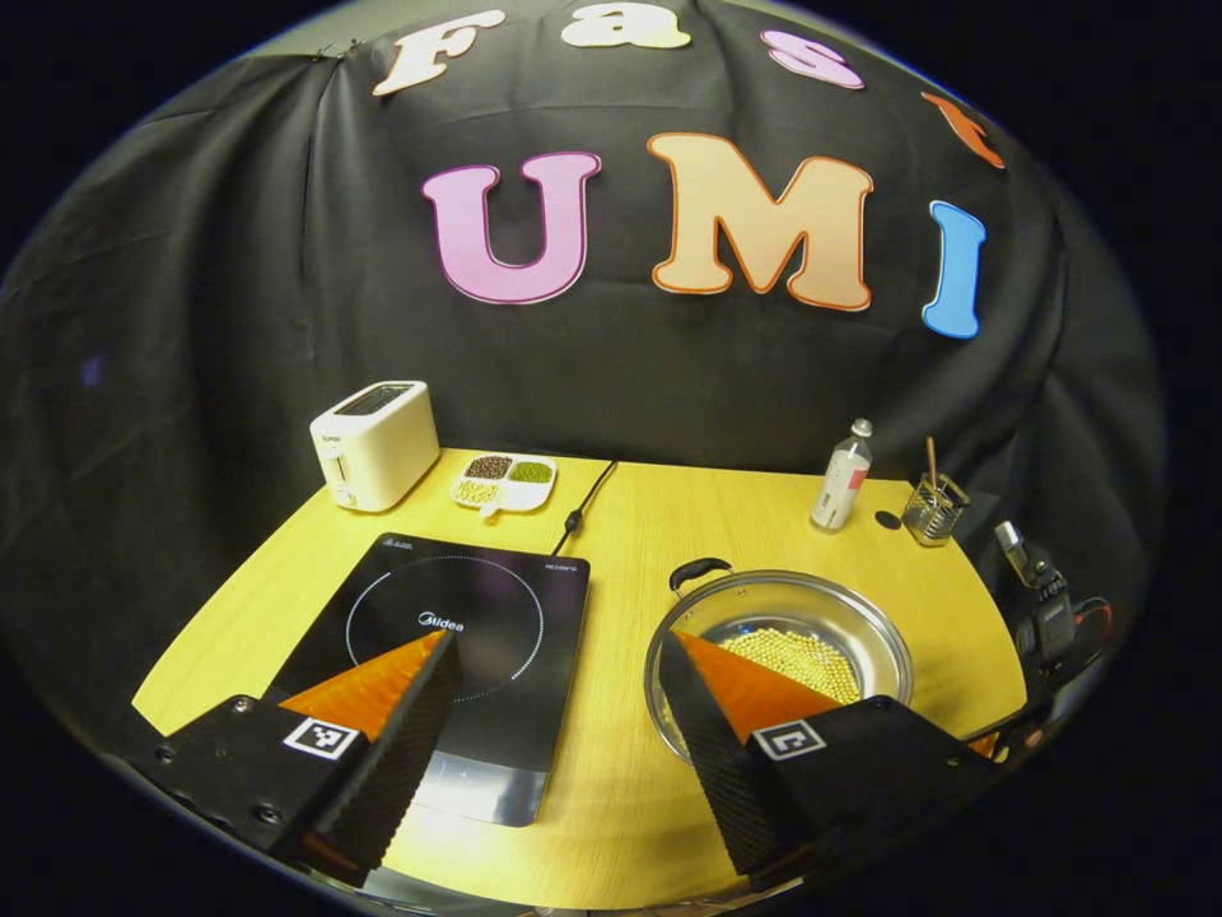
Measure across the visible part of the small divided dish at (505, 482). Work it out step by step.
True size ≈ 16.0 cm
Opposite edges: (455, 481), (552, 489)
Size in pixels = √((552 − 455)² + (489 − 481)²) = 97 px
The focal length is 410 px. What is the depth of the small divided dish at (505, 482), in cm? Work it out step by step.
Distance = focal length × true size ÷ size in pixels = 410 × 16.0 ÷ 97 = 67.6 cm
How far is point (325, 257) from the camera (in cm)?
61.3
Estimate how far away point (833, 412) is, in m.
0.583
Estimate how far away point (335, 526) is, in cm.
55.3
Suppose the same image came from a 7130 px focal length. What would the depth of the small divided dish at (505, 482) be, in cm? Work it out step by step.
Distance = focal length × true size ÷ size in pixels = 7130 × 16.0 ÷ 97 = 1176.1 cm
